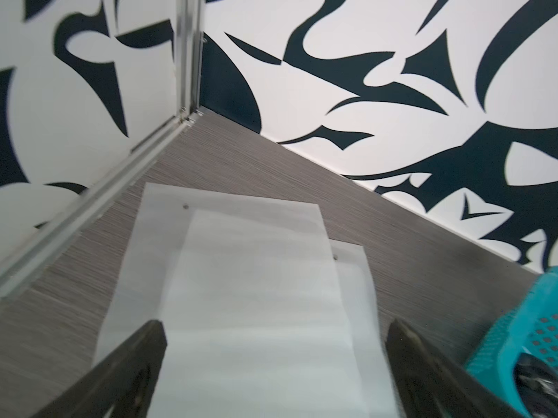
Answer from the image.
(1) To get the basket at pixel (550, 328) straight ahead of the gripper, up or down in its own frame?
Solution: Down
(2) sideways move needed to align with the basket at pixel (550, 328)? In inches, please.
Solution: 15 in to the right
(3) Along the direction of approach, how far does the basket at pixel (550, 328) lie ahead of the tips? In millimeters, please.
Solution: Approximately 143 mm
